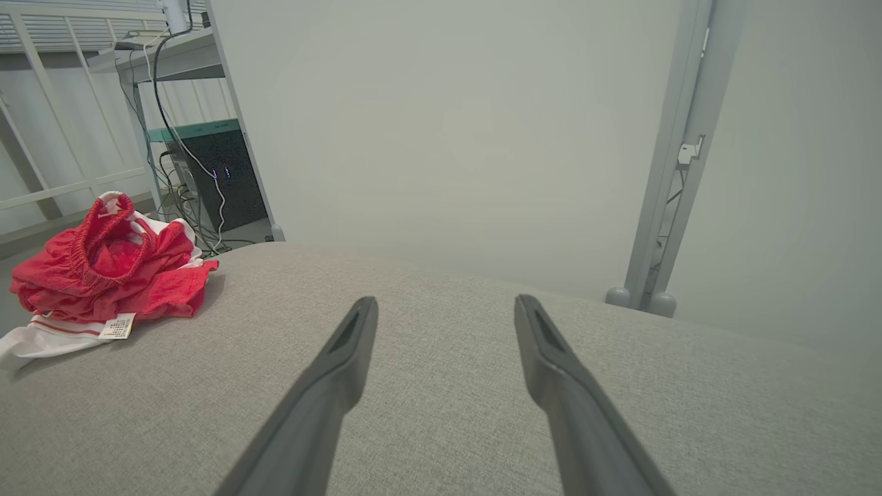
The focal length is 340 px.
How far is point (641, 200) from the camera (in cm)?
53.7
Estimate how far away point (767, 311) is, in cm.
51.8
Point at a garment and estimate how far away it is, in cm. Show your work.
Position in the image: (104, 269)
Edges: (79, 225), (117, 338)
Apparent span = sqrt((117 - 79)^2 + (338 - 225)^2) = 119 px
Actual span: about 11.7 cm
Distance = focal length * actual span / apparent span = 340 * 11.7 / 119 = 33.4 cm
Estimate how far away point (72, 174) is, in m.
1.92
